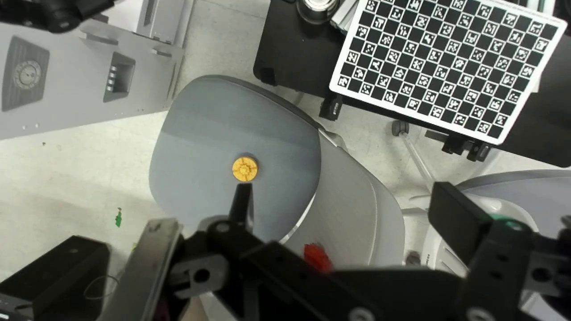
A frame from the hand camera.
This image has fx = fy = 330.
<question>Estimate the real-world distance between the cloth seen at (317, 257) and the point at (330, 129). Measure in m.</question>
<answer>0.77 m.</answer>
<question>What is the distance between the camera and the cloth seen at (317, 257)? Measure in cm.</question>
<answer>71 cm.</answer>
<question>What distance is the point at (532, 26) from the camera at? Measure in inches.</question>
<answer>21 in.</answer>
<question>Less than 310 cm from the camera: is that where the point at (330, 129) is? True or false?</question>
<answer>True.</answer>
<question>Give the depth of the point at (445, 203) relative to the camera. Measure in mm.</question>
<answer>148 mm.</answer>
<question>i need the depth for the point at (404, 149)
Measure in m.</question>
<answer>1.38 m.</answer>
